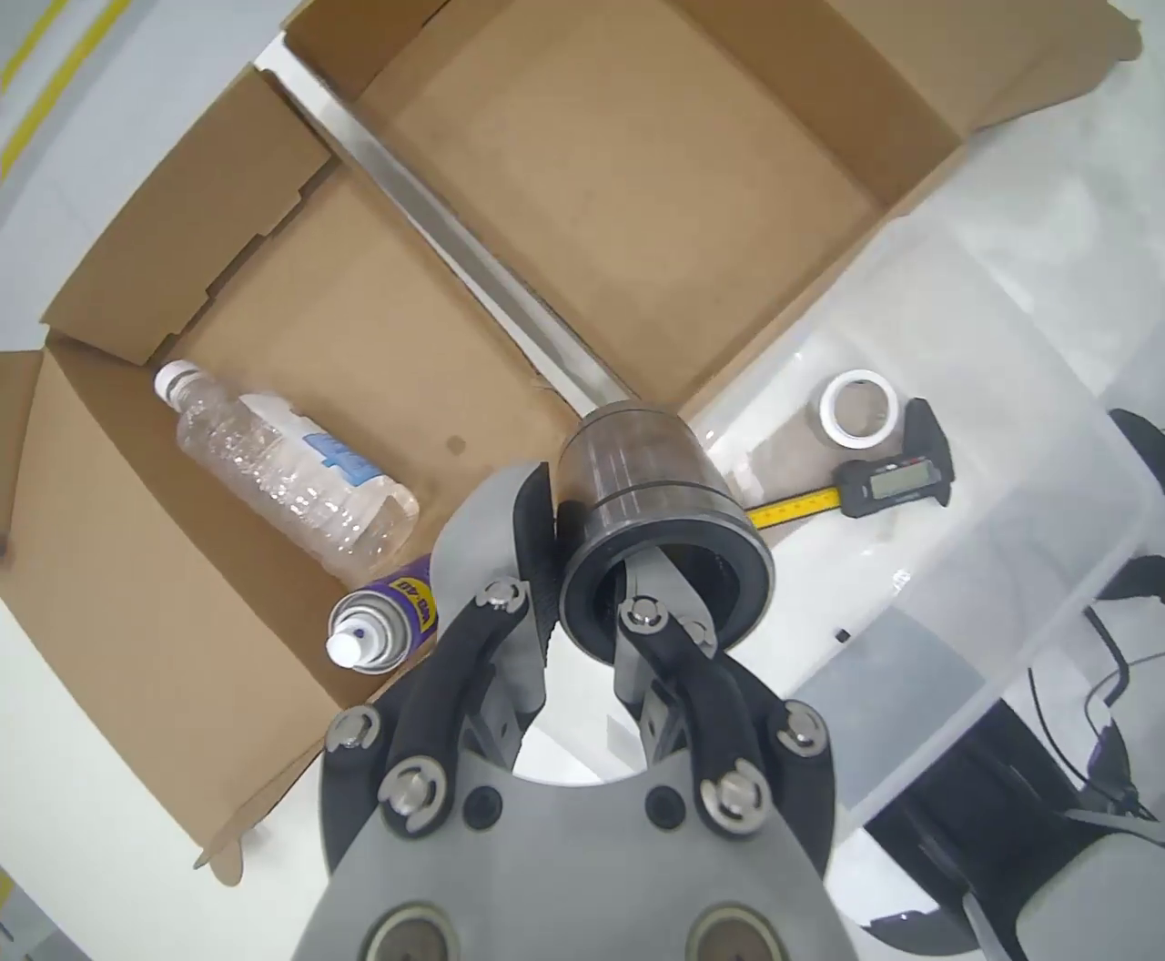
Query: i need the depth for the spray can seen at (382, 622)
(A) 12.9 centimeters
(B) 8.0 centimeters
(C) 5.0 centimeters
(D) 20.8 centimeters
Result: (D)
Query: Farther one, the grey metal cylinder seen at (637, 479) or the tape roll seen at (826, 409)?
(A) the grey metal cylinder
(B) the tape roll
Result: (B)
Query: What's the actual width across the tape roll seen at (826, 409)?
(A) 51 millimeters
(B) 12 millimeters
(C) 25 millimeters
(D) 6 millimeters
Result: (A)
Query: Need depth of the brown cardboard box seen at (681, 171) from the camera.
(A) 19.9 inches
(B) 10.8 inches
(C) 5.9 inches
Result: (B)
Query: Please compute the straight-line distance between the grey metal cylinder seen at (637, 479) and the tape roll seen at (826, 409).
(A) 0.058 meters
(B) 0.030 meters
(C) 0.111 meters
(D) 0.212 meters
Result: (D)
